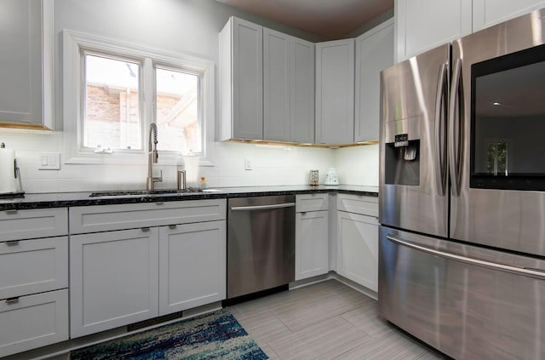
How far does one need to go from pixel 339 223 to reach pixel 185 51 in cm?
221

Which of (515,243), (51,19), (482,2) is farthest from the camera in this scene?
(51,19)

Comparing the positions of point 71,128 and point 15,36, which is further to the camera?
point 71,128

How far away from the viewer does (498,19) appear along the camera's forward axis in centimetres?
146

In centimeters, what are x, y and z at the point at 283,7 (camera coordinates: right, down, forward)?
(12, -180, 282)

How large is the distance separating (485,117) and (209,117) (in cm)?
217

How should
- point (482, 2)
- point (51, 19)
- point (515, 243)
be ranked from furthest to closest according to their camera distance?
point (51, 19), point (482, 2), point (515, 243)

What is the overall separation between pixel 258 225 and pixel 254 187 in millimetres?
619

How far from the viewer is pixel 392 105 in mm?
1830

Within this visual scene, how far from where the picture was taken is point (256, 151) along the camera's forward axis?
2.96 meters

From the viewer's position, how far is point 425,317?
1.66 metres

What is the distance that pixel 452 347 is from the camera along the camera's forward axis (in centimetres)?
152

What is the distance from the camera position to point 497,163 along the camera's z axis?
133 centimetres

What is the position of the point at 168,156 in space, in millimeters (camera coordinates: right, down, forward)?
(-971, -222, 2527)

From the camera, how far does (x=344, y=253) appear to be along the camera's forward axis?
2.59 metres

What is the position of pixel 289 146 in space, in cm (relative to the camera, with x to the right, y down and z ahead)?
(19, -39, 315)

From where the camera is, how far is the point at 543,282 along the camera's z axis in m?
1.20

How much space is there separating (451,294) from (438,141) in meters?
0.86

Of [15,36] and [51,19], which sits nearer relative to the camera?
[15,36]

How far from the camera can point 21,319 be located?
1514mm

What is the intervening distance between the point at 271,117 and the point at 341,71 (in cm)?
94

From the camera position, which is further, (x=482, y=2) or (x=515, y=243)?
(x=482, y=2)

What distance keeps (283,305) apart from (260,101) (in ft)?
6.09
